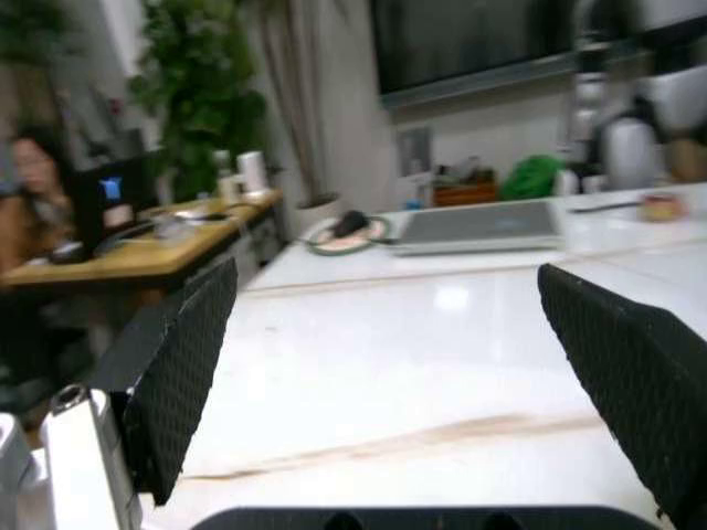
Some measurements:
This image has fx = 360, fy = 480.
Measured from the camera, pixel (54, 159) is 1696mm away.
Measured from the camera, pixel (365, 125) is 2538mm away.
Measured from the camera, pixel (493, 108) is 2205mm away.
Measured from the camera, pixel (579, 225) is 672mm away.
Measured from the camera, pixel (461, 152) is 2351mm away.
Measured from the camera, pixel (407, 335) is 510mm away.
